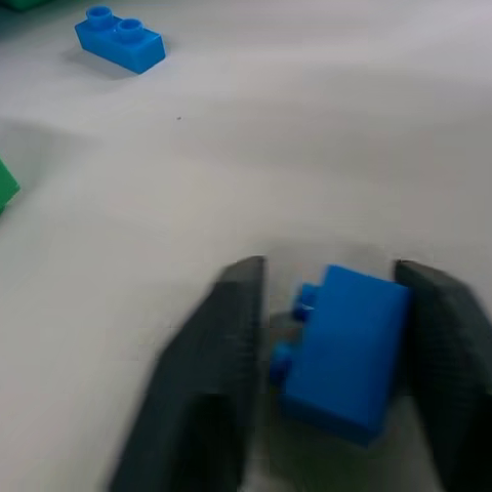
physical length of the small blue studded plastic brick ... 3.4 centimetres
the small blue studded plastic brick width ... 2.1 centimetres
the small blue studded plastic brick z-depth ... 8.4 centimetres
